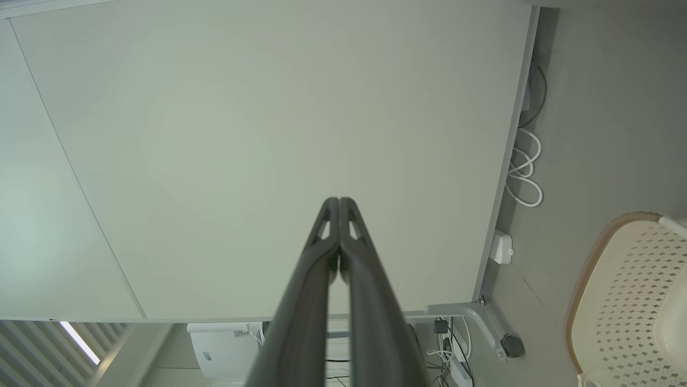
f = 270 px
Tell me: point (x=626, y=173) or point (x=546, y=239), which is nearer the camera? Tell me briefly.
Going with point (x=626, y=173).

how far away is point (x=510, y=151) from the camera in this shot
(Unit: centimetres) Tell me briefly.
The depth is 66.5 cm.

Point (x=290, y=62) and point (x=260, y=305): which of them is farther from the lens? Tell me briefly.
Point (x=260, y=305), it's more distant.

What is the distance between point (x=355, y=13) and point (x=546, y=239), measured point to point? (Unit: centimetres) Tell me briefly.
69.4 cm or so.

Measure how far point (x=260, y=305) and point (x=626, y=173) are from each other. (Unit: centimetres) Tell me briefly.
I'd say 99.3 cm.

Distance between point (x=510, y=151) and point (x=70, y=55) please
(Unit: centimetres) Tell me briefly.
Around 105.7 cm.

